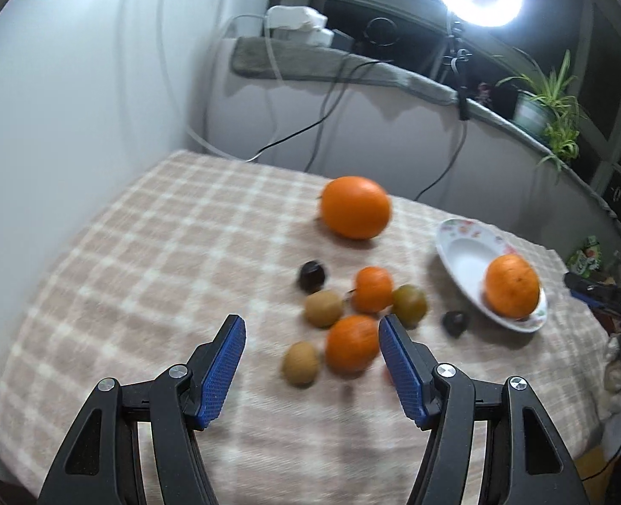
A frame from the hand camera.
<question>Quick one: depth of the spot at pixel column 117, row 217 (mm)?</question>
<answer>225 mm</answer>
<question>Quick one: depth of the spot at pixel column 230, row 343 (mm)?</question>
<answer>98 mm</answer>
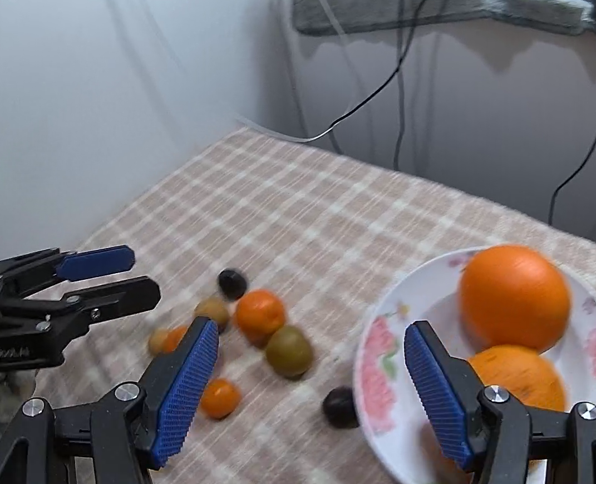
<question>Quick one: depth of the spot at pixel column 372, row 357 (mm)?</question>
<answer>190 mm</answer>
<question>Quick one: depth of the spot at pixel column 497, row 8 (mm)?</question>
<answer>259 mm</answer>
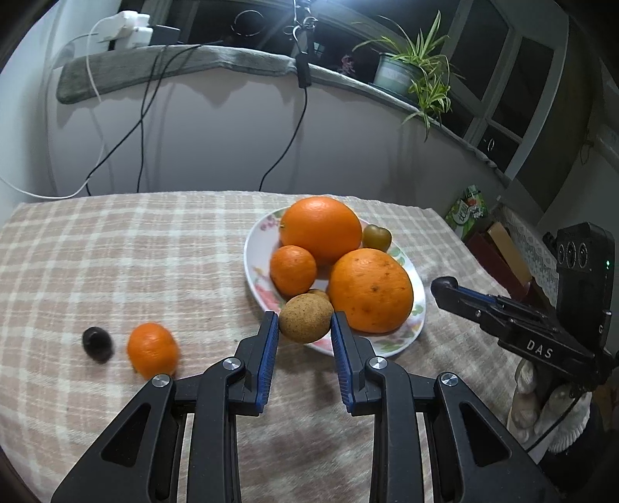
<question>Quick one: depth of the spot at pixel column 241, row 266 (mm)?</question>
<answer>216 mm</answer>
<question>Quick one: depth of the spot at pixel column 276, row 398 (mm)?</question>
<answer>139 mm</answer>
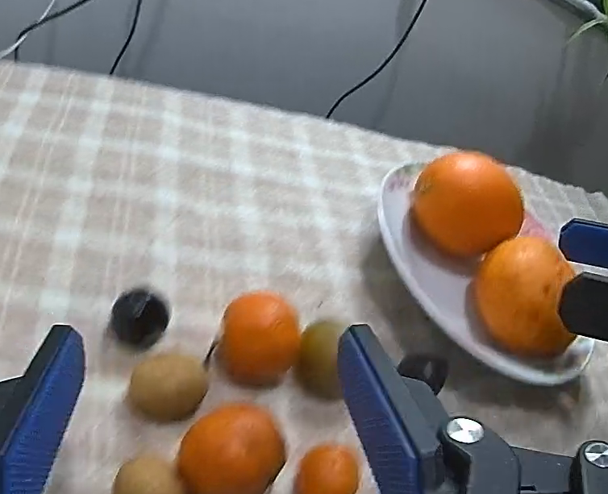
<question>Quick one: depth of the spot at pixel column 454, row 214 (mm)?</question>
<answer>284 mm</answer>
<question>Quick one: depth of the spot at pixel column 374, row 222 (mm)?</question>
<answer>324 mm</answer>
